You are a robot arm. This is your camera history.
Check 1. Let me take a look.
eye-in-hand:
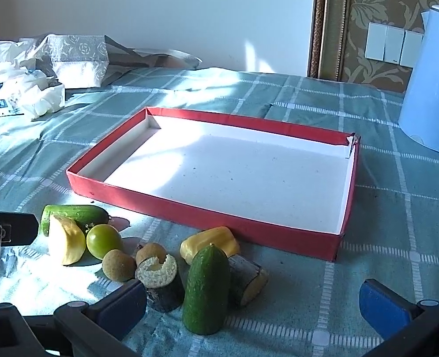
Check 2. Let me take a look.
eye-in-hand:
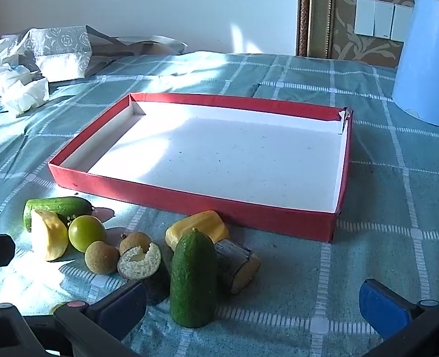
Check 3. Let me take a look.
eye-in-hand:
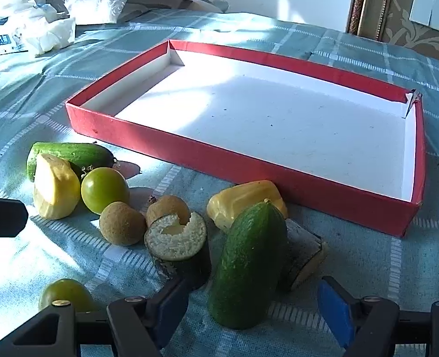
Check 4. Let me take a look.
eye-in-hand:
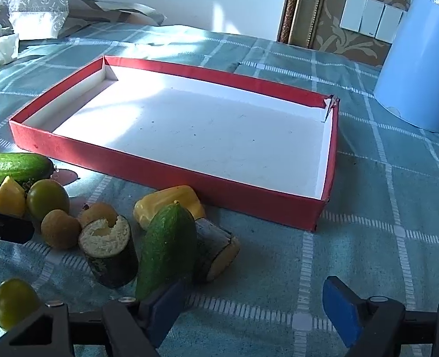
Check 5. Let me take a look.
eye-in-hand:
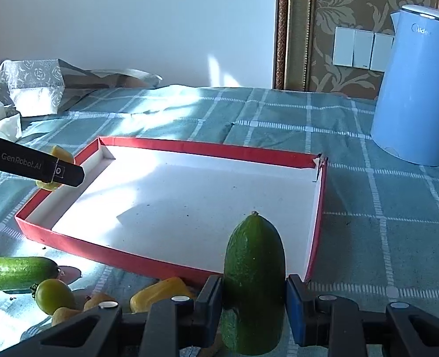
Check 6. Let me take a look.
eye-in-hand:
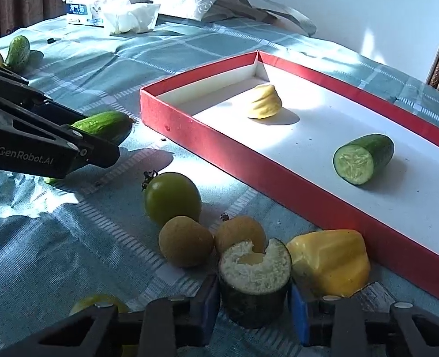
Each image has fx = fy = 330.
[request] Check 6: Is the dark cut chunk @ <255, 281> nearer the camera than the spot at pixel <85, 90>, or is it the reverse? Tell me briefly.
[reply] The dark cut chunk @ <255, 281> is nearer the lens.
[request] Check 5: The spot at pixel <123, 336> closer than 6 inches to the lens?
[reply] yes
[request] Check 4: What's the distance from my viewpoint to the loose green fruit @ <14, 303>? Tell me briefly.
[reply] It's about 6.1 inches away.
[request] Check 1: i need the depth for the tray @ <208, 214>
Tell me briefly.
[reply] It's 12.0 inches away.
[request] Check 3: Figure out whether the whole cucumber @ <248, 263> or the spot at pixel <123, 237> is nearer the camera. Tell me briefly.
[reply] The closer one is the whole cucumber @ <248, 263>.
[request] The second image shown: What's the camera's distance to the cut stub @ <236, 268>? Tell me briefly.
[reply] 8.7 inches, roughly.
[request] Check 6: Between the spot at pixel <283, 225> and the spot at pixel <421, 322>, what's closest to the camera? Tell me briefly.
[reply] The spot at pixel <421, 322> is the nearer one.
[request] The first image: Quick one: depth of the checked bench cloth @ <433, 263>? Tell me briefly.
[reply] About 10.7 inches.
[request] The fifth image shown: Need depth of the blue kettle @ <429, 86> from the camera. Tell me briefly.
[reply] 15.2 inches, roughly.
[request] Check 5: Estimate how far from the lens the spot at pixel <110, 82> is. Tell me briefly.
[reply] About 29.4 inches from the camera.
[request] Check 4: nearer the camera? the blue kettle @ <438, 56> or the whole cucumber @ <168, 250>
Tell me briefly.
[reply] The whole cucumber is closest.
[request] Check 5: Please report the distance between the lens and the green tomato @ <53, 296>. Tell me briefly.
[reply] I'd estimate 9.5 inches.
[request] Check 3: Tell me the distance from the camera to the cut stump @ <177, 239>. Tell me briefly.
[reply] I'd say 6.9 inches.
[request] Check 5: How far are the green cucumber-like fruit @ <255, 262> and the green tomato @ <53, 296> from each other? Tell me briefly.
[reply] About 8.0 inches, straight-line.
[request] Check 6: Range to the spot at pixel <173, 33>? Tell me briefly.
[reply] Roughly 20.8 inches from the viewpoint.
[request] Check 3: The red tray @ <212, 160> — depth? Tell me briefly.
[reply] Depth: 9.7 inches.
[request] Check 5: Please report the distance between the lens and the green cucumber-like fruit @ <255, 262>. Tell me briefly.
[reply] 5.0 inches.
